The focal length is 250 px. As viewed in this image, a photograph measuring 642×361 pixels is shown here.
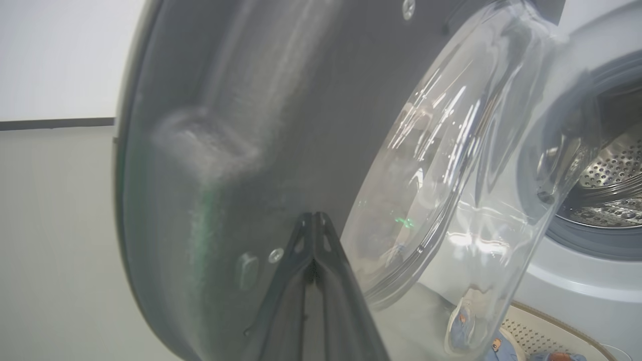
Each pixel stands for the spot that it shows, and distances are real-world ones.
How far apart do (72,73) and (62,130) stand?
0.297m

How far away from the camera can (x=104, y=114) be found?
1.128 meters

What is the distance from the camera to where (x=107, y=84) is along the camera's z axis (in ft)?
3.462

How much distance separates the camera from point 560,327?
47.7 centimetres

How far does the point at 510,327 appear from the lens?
20.70 inches

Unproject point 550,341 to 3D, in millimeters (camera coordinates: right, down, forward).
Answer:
(478, 310, 494)

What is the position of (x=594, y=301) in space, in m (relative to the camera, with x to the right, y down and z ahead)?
(0.502, 0.200, 0.430)

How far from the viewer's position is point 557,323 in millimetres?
478

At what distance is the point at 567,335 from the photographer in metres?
0.472

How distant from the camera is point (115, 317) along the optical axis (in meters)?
0.492

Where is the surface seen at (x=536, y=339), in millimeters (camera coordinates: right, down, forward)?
(459, 312, 509)

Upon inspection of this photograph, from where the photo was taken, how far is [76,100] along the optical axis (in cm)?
107.3

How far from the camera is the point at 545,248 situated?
0.452m
